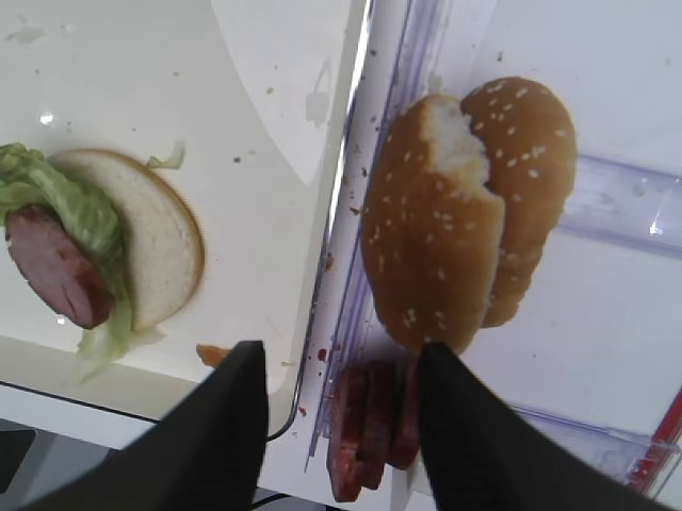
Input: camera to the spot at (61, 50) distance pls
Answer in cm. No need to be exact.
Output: ~22 cm
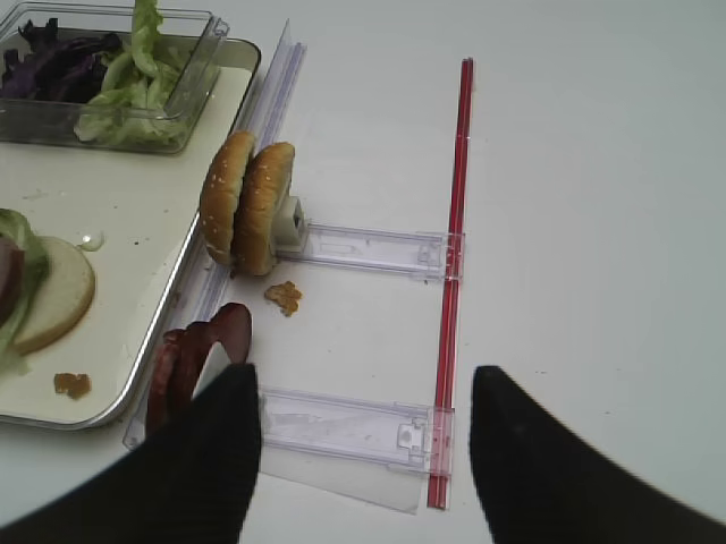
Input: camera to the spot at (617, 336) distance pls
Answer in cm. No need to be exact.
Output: ~36 cm
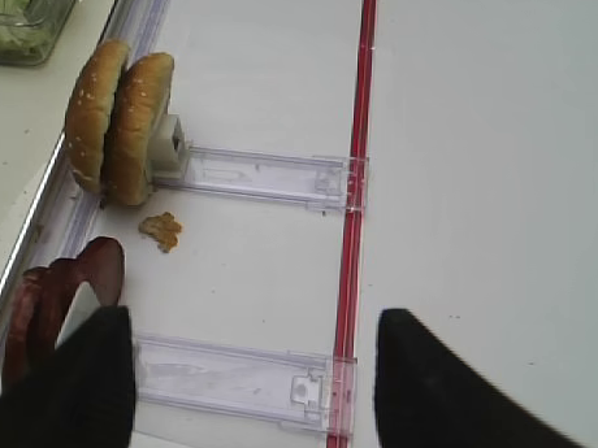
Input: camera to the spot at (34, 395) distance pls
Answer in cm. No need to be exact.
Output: ~9 cm
